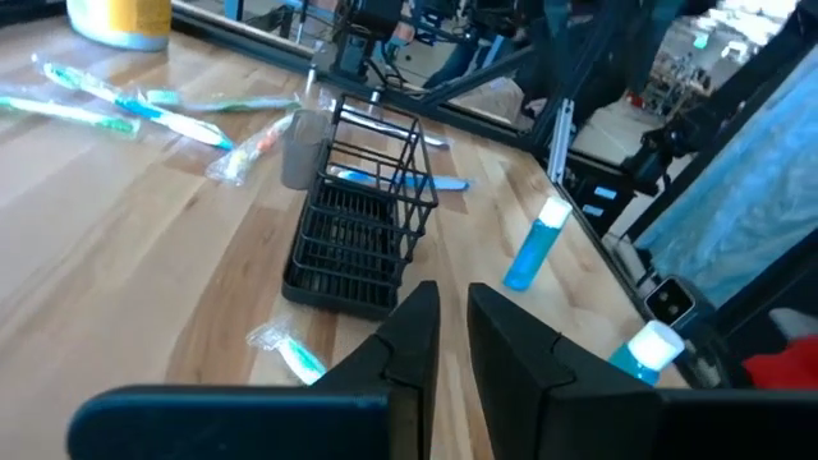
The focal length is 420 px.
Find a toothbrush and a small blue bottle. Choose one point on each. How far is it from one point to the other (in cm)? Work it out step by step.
Toothbrush: pixel (69, 77), depth ~ 39.3 cm
Small blue bottle: pixel (555, 212), depth ~ 35.6 cm
Offset in the image plane ~ 47.1 cm
Depth offset = 39.3 - 35.6 = 3.7 cm
Straight-line distance = sqrt(offset in the image plane**2 + depth offset**2) = sqrt(47.1**2 + 3.7**2) = 47.2 cm
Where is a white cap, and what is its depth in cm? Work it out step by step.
Position in the image: (657, 344)
Edges: (639, 362), (672, 329)
Span in pixels = sqrt((672 - 639)**2 + (362 - 329)**2) = 47 px
Actual span ~ 2.8 cm
Distance = focal length * actual span / span in pixels = 420 * 2.8 / 47 = 25.0 cm
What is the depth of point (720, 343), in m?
0.37
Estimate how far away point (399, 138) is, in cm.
55.8
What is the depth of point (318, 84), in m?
0.66
